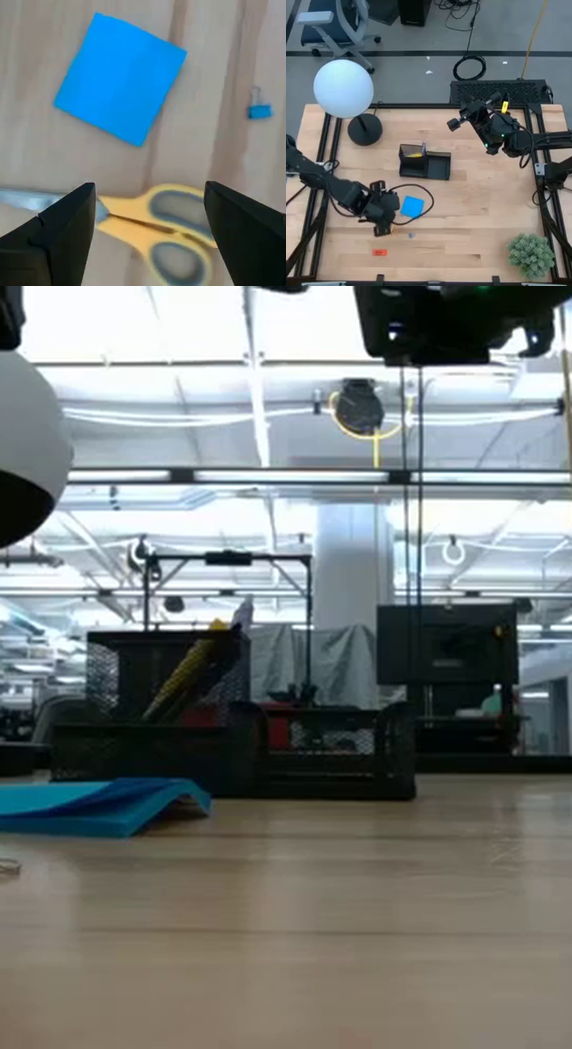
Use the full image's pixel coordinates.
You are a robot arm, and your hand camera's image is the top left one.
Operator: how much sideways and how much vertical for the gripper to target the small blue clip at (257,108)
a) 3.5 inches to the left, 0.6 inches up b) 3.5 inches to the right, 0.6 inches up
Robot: b)
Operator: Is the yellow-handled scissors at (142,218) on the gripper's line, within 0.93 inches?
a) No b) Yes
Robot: a)
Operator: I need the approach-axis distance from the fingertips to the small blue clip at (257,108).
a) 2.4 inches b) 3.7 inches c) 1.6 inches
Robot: b)
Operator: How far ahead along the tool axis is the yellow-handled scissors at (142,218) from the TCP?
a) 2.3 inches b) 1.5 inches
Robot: a)
